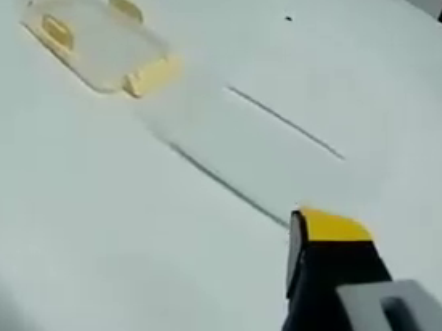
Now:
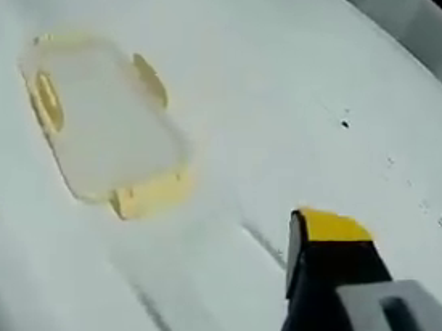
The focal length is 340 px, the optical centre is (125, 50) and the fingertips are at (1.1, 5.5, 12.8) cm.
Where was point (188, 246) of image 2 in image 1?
[191, 106]
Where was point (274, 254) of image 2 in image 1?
[259, 105]
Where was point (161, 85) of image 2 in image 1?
[136, 9]
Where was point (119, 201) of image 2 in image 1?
[131, 84]
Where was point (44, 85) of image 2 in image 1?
[51, 24]
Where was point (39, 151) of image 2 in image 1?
[59, 70]
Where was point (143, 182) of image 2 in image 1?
[143, 67]
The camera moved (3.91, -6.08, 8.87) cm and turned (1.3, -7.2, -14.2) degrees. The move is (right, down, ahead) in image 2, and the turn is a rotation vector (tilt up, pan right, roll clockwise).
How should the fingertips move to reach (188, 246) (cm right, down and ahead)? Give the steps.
Same point in image 1: (191, 106)
Lens distortion: too large to triangulate
Depth by eye ≈ 20.8 cm
Right of the camera ≈ 4.5 cm
Down from the camera ≈ 13.8 cm
From the fingertips = (right, down, depth) - fingertips = (4.5, 13.8, 20.8) - (1.1, 5.5, 12.8) = (3.4, 8.3, 8.0) cm
Between the fingers? no
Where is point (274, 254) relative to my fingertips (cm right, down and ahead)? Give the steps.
Same point in image 1: (259, 105)
Lens distortion: too large to triangulate
Depth by eye ≈ 21.1 cm
Right of the camera ≈ 11.6 cm
Down from the camera ≈ 15.9 cm
From the fingertips = (right, down, depth) - fingertips = (11.6, 15.9, 21.1) - (1.1, 5.5, 12.8) = (10.5, 10.4, 8.3) cm
Between the fingers? no
